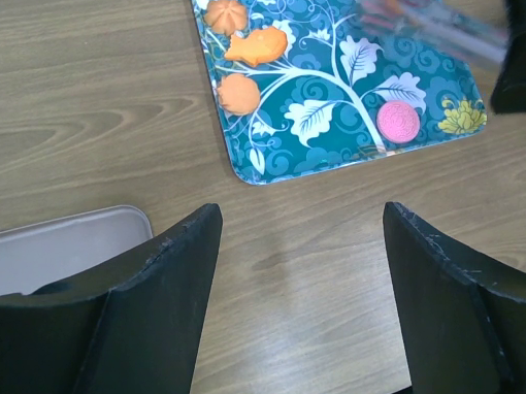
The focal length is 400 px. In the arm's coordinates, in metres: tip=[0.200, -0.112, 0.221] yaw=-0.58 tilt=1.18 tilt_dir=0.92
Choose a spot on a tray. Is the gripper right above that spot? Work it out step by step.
Tray: pixel (324, 92)
Spot straight below the gripper: (262, 255)
Error right in the picture ≈ 0.055 m
Error up in the picture ≈ 0.157 m
Picture right, in the arm's axes = (cos(yaw), sin(yaw)) = (cos(-0.58), sin(-0.58)) = (0.836, -0.548)
Picture up, in the arm's axes = (-sin(yaw), cos(yaw)) = (0.548, 0.836)
Move = error right * picture right + error up * picture up = 0.055 * (0.836, -0.548) + 0.157 * (0.548, 0.836) = (0.132, 0.101) m
New position = tip + move = (0.200, -0.112) + (0.132, 0.101) = (0.332, -0.011) m
Distance to move = sqrt(0.132^2 + 0.101^2) = 0.166 m
Lined up (within 0.02 m)? 0.166 >= 0.02, so no
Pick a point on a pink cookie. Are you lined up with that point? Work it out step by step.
Pink cookie: pixel (397, 120)
Spot straight below the gripper: (262, 255)
Error right in the picture ≈ 0.128 m
Error up in the picture ≈ 0.132 m
Picture right, in the arm's axes = (cos(yaw), sin(yaw)) = (cos(-0.58), sin(-0.58)) = (0.836, -0.548)
Picture up, in the arm's axes = (-sin(yaw), cos(yaw)) = (0.548, 0.836)
Move = error right * picture right + error up * picture up = 0.128 * (0.836, -0.548) + 0.132 * (0.548, 0.836) = (0.179, 0.040) m
New position = tip + move = (0.200, -0.112) + (0.179, 0.040) = (0.379, -0.072) m
Distance to move = sqrt(0.179^2 + 0.040^2) = 0.183 m
Lined up (within 0.02 m)? 0.183 >= 0.02, so no
